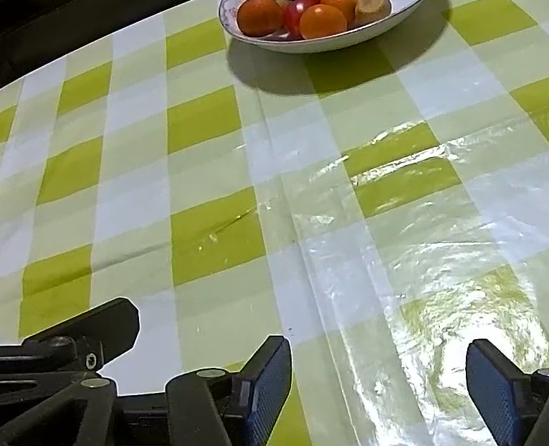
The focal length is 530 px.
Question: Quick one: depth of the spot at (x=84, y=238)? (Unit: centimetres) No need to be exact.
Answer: It's roughly 34 cm from the lens.

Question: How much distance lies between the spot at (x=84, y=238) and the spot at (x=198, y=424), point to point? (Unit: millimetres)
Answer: I'd say 286 mm.

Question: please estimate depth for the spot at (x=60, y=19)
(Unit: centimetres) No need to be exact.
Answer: Roughly 52 cm.

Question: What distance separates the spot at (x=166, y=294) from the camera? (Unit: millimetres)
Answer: Close to 291 mm.

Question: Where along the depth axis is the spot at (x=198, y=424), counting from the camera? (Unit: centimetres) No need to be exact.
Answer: The spot at (x=198, y=424) sits about 8 cm away.

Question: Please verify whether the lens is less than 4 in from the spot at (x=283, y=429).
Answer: No.

